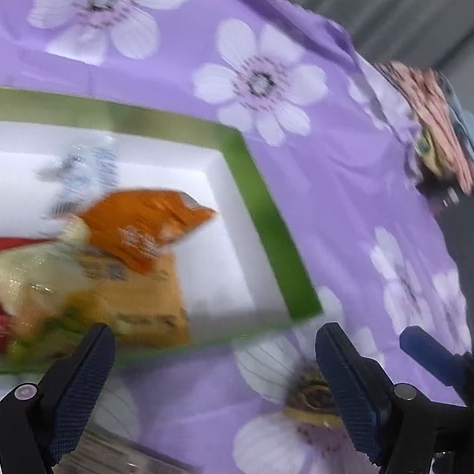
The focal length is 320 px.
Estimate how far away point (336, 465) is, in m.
0.23
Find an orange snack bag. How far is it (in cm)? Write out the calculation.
Location: (132, 224)
Opposite edges: (104, 251), (174, 190)
Size in the image = sqrt((174 - 104)**2 + (251 - 190)**2) = 93 px
True size ~ 6.8 cm
Distance = focal length * true size / size in the image = 320 * 6.8 / 93 = 23.4 cm
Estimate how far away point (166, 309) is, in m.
0.21
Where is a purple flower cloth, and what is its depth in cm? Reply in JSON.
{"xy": [276, 71], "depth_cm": 49.5}
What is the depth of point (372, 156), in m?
0.58
